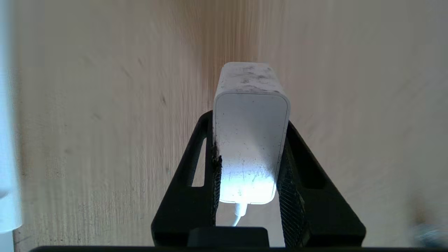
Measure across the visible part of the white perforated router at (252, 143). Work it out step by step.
Real span ≈ 2.8 cm
Opposite edges: (216, 143), (284, 143)
Apparent span = 284 − 216 = 68 px
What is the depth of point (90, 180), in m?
0.177
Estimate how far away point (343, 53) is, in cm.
15.8
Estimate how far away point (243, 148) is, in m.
0.095
